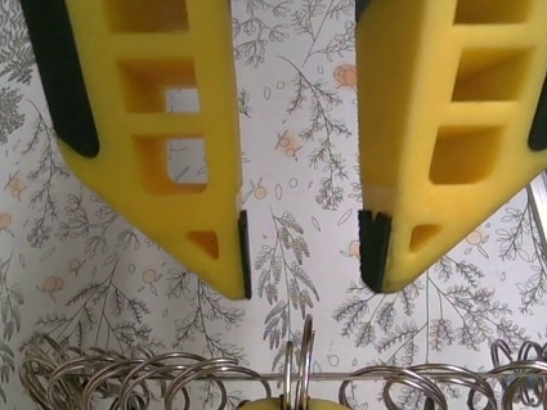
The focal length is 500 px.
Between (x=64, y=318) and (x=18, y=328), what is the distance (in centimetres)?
3.3

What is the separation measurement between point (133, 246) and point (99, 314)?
1.92 inches

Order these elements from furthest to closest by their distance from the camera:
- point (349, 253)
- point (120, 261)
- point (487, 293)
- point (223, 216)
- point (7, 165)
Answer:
point (7, 165) > point (120, 261) > point (349, 253) > point (487, 293) > point (223, 216)

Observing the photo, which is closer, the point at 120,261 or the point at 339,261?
the point at 339,261

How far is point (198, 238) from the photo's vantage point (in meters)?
0.08

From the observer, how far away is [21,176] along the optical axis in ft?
1.23

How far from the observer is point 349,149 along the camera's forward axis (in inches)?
13.15

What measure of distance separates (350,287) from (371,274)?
208 mm

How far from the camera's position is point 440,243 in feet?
0.27

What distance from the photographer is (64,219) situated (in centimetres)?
35.2

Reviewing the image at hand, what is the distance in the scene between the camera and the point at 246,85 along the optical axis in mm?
372

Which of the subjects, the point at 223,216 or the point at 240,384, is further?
the point at 240,384

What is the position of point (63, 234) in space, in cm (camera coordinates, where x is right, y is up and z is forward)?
(-14.4, -2.1, 34.7)

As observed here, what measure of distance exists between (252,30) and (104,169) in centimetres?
34.1

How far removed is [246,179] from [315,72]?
0.10 meters

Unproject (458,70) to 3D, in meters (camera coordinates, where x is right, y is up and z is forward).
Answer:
(0.029, 0.021, 0.080)

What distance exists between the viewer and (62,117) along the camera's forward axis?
73 mm

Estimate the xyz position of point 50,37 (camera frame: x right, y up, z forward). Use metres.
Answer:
(-0.029, 0.022, 0.068)

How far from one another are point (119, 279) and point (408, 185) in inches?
11.02

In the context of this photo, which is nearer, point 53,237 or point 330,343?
point 330,343

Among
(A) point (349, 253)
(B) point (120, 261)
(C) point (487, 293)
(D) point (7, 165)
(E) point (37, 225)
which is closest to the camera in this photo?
(C) point (487, 293)

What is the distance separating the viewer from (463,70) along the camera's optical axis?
80 millimetres

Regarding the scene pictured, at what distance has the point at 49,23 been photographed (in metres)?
0.07
